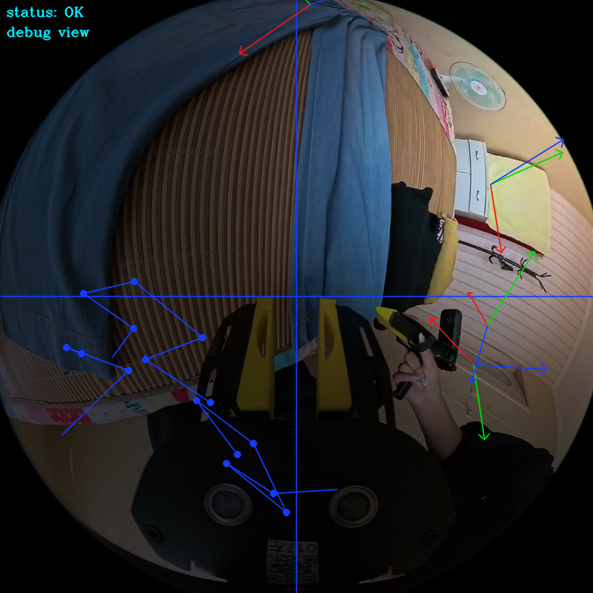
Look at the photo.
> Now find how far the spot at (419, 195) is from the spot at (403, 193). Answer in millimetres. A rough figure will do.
The actual distance between the spot at (403, 193) and the spot at (419, 195) is close to 43 millimetres.
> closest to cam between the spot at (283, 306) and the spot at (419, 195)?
Between the spot at (283, 306) and the spot at (419, 195), the lens is nearest to the spot at (283, 306).
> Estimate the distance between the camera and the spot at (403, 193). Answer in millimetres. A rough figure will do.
Relative to the camera, the spot at (403, 193) sits at a depth of 285 millimetres.
